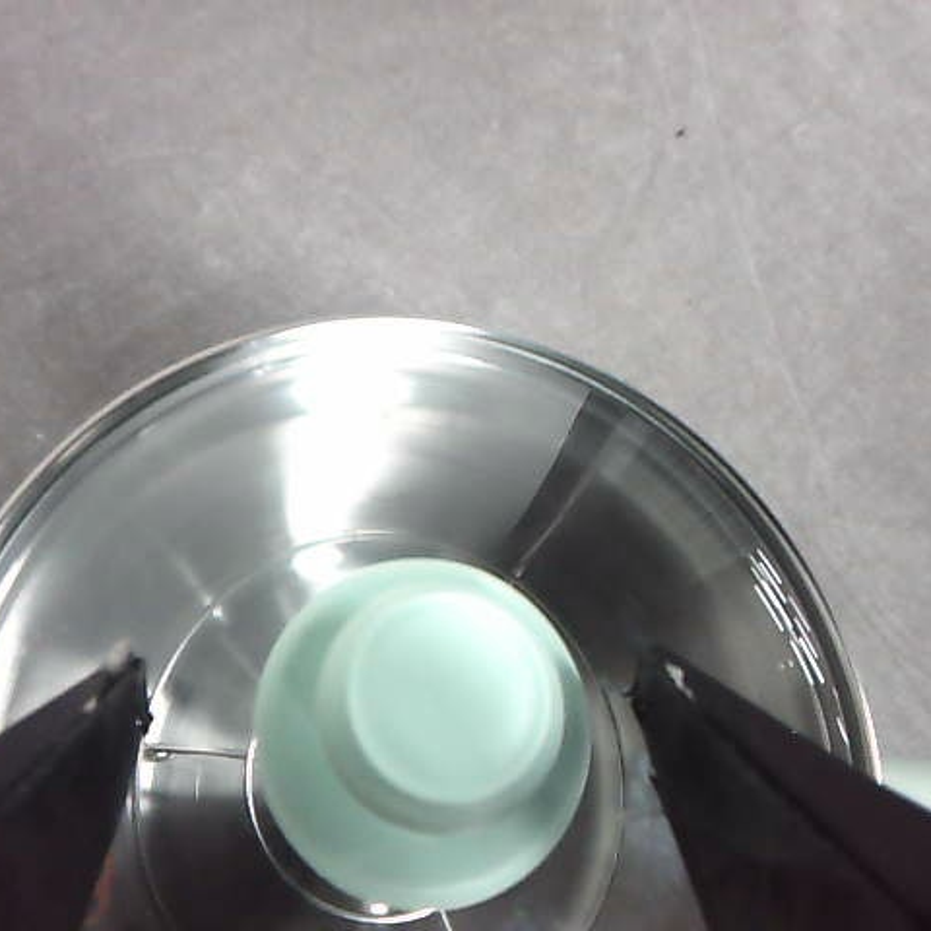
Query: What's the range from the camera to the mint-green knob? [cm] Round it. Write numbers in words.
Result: Eleven centimetres.
